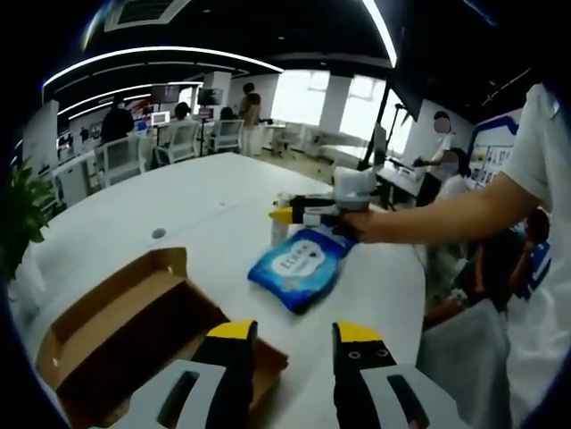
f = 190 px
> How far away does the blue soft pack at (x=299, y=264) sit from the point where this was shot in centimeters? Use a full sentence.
The camera's distance to the blue soft pack at (x=299, y=264) comes out to 32.9cm.
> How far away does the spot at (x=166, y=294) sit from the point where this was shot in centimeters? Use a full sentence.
The camera's distance to the spot at (x=166, y=294) comes out to 18.5cm.
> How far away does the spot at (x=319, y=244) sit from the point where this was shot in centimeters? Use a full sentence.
The camera's distance to the spot at (x=319, y=244) comes out to 38.3cm.
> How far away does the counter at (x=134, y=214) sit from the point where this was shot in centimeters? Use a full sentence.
The camera's distance to the counter at (x=134, y=214) comes out to 41.6cm.
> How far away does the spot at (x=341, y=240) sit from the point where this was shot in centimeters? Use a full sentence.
The camera's distance to the spot at (x=341, y=240) comes out to 40.9cm.
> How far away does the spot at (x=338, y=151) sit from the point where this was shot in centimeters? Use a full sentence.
The camera's distance to the spot at (x=338, y=151) comes out to 206.5cm.
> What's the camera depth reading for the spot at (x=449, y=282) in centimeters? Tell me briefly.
Measured from the camera, the spot at (x=449, y=282) is 113.9cm away.
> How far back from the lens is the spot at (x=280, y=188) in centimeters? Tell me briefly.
The depth of the spot at (x=280, y=188) is 71.0cm.
